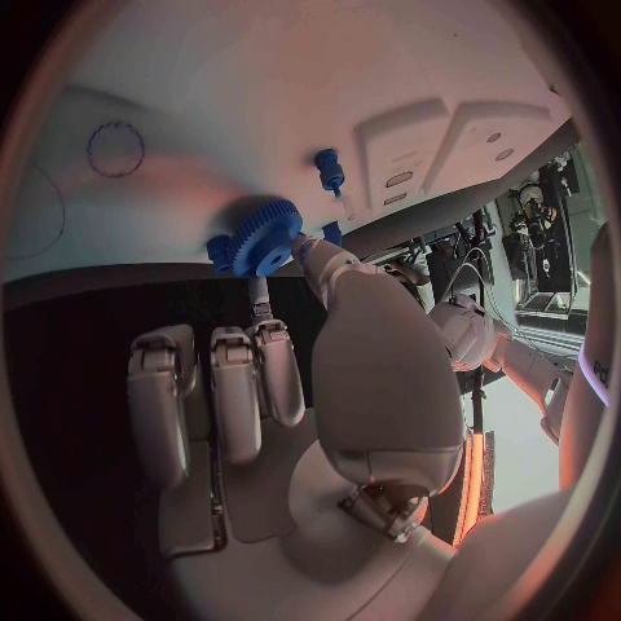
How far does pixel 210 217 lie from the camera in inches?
4.01

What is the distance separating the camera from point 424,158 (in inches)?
3.61

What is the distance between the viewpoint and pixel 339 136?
0.248 ft

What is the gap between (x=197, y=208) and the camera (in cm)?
8.8

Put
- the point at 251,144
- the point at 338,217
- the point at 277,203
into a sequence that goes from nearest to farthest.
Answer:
the point at 251,144 < the point at 277,203 < the point at 338,217

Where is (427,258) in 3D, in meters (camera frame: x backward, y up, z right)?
(-1.135, 0.323, 0.941)

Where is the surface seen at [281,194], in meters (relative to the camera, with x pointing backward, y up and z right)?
(-0.112, 0.065, -0.017)

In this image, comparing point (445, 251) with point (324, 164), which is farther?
point (445, 251)

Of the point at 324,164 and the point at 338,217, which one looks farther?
the point at 338,217

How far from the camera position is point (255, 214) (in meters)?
0.108

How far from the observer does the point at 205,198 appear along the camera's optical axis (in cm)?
8.3

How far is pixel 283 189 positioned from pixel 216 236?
0.207ft

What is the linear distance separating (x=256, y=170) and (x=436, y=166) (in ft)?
0.465

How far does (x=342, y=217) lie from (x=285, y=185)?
10.1 cm

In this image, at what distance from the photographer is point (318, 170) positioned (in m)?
0.092

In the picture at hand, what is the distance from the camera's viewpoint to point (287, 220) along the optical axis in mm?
117

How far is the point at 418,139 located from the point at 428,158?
0.034m

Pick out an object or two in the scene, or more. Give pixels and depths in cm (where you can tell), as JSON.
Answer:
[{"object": "gear", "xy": [265, 236], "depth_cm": 11.5}, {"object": "small blue peg", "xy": [330, 170], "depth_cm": 8.7}, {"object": "board", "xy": [196, 91]}]
